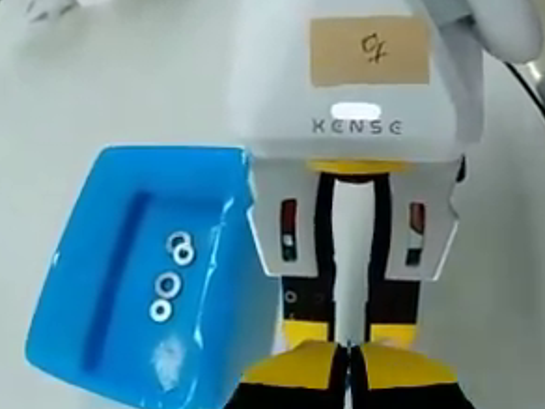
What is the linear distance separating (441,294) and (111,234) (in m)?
0.238

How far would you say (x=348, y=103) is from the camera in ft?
0.258

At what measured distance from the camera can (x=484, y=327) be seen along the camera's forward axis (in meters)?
0.210

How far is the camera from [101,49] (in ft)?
1.568

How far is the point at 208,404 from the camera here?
200 millimetres

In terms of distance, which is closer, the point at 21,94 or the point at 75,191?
the point at 75,191

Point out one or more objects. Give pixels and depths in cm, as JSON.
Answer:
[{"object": "tan sticker", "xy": [368, 55], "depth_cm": 7.6}, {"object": "blue container", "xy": [96, 324], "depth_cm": 25.5}]

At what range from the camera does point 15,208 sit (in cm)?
33.9

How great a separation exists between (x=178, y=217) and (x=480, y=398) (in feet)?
0.791

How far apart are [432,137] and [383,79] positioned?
0.053ft

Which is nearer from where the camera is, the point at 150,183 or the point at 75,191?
the point at 150,183

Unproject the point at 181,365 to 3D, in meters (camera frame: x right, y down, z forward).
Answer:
(-0.060, 0.101, 0.232)

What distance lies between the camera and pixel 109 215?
0.284 meters

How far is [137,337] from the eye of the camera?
0.248m

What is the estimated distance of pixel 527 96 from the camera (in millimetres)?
305

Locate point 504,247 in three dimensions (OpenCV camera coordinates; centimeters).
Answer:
(15.7, 3.3, 23.5)

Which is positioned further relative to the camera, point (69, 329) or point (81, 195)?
point (81, 195)

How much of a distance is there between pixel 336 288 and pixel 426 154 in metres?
0.178
